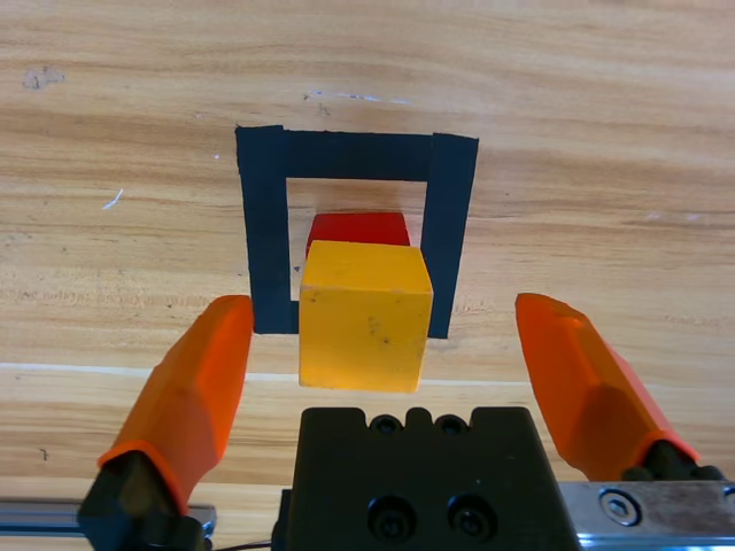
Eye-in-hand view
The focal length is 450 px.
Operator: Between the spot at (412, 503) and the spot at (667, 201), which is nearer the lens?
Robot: spot at (412, 503)
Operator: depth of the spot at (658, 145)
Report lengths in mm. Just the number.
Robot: 191
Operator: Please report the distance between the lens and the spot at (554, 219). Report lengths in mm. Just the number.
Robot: 206
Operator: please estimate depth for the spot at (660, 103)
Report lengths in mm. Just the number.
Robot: 183
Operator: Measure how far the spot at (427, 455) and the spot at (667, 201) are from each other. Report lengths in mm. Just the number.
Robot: 192
